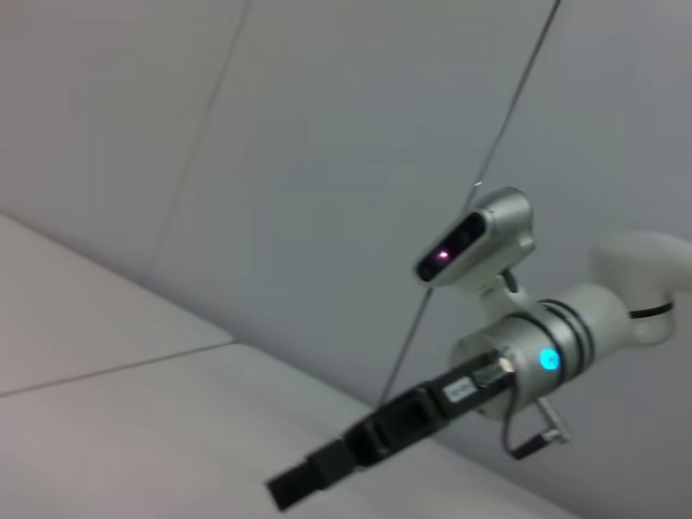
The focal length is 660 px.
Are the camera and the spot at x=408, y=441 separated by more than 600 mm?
no
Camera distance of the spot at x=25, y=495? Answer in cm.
Roughly 39.3 cm from the viewpoint.
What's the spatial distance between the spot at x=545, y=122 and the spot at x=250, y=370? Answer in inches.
Roughly 17.4 in.
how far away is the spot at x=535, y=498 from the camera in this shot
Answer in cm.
Somewhere near 73.5 cm.
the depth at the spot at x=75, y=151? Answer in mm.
About 940 mm from the camera.
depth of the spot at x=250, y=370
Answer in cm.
Depth: 76.9 cm.
